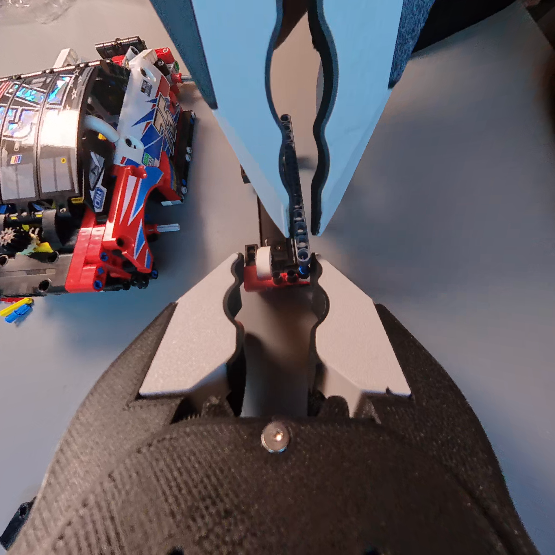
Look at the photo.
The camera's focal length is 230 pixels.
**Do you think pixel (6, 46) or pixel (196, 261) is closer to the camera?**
pixel (196, 261)

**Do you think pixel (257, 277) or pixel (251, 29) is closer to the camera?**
pixel (251, 29)

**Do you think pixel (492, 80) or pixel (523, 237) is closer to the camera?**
pixel (523, 237)

